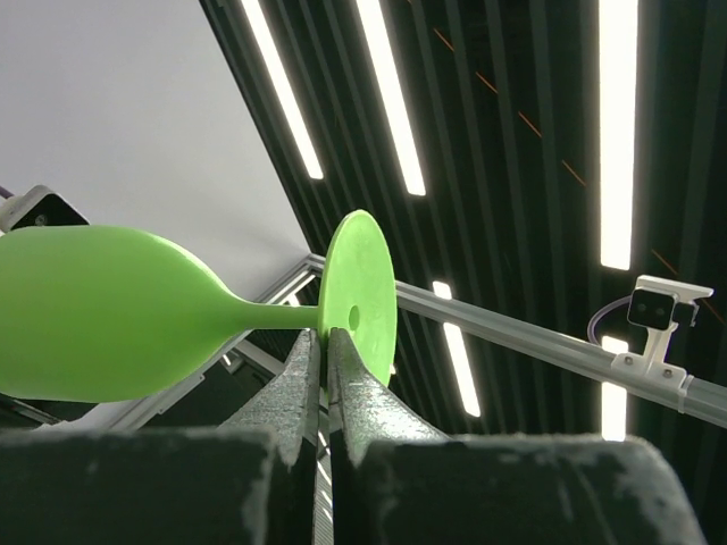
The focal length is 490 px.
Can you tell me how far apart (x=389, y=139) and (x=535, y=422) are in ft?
6.357

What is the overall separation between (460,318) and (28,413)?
0.587m

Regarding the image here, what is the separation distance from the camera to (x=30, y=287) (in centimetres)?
14.8

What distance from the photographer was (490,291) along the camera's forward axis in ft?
8.518

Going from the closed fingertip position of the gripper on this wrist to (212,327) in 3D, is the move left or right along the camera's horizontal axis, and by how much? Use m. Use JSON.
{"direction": "left", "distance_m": 0.038}

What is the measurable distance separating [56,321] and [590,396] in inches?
116.09

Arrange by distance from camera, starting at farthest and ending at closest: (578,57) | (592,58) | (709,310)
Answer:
(709,310) > (578,57) > (592,58)

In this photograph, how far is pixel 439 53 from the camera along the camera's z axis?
2.038 m

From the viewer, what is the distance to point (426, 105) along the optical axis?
222.0cm

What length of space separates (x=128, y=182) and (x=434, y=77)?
1.678m

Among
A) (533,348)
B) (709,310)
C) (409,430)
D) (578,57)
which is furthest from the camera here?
(709,310)

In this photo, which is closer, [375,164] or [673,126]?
[673,126]

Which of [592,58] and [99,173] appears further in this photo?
[592,58]

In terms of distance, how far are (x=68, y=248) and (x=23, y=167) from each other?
597 millimetres

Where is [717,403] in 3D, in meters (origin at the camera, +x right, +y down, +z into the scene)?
(0.375, 0.140, 0.541)

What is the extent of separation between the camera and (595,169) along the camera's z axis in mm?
1772

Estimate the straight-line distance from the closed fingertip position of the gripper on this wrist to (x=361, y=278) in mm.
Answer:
27

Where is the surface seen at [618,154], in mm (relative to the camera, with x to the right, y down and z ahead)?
(845, -391, 1680)

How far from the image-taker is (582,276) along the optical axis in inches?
87.15

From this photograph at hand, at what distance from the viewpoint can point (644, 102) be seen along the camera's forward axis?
159.0cm

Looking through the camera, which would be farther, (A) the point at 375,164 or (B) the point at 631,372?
(A) the point at 375,164

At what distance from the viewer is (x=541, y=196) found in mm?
2089

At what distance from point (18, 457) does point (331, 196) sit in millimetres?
3082

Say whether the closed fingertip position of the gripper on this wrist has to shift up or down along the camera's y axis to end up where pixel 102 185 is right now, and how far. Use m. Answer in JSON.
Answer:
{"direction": "up", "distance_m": 0.147}

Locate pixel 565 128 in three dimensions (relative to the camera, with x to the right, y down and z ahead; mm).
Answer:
(752, -539, 1883)

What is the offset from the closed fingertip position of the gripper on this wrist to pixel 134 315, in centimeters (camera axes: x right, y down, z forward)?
(-6.1, -0.6, 0.2)

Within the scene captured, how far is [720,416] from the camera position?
53.8 centimetres
